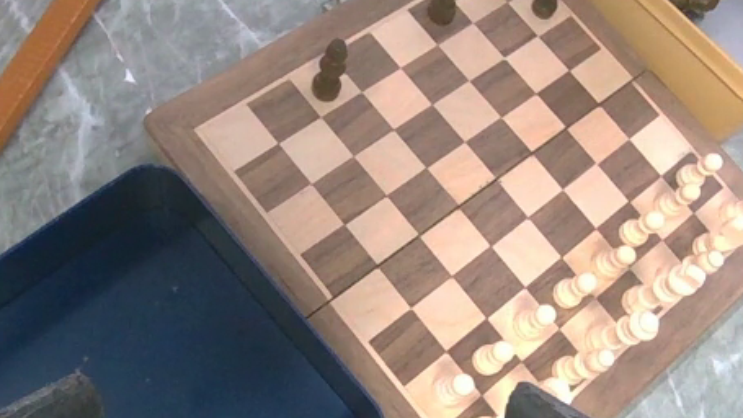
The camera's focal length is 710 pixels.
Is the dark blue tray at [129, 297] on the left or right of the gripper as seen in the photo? Left
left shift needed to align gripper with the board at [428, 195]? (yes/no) No
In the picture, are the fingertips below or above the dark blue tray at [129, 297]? Below
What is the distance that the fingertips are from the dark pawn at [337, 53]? 27.1 centimetres
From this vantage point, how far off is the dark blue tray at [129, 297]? 38.1 centimetres
